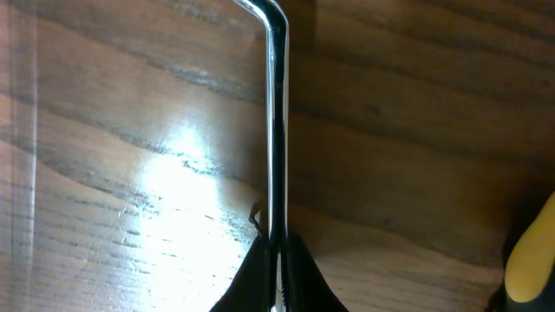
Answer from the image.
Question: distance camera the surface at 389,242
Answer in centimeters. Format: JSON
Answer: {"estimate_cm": 9.5}

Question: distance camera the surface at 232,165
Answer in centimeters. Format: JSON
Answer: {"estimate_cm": 8.7}

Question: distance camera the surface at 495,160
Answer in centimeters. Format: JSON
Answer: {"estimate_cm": 8.5}

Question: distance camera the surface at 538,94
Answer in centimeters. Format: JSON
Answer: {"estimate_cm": 7.8}

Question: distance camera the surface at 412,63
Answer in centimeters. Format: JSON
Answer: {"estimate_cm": 7.6}

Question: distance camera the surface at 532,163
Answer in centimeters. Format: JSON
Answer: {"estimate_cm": 8.5}

